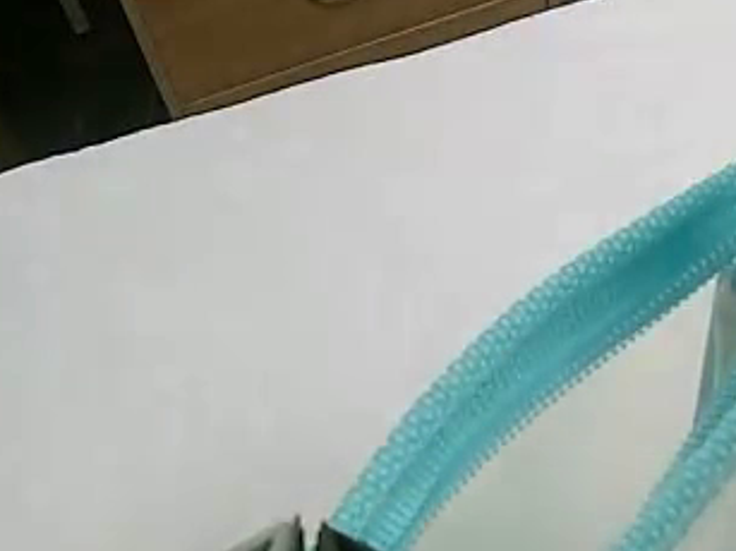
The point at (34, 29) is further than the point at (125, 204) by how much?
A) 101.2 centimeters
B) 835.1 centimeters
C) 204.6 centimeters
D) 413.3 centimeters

C

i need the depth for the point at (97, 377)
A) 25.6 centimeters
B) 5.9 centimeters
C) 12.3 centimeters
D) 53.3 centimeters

D

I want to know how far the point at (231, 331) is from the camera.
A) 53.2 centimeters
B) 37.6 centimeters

A

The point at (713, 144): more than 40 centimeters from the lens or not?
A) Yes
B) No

A

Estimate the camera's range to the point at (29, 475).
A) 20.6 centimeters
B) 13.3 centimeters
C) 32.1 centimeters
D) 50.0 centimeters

D

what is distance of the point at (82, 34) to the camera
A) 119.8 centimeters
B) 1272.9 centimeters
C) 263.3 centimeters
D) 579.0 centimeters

C

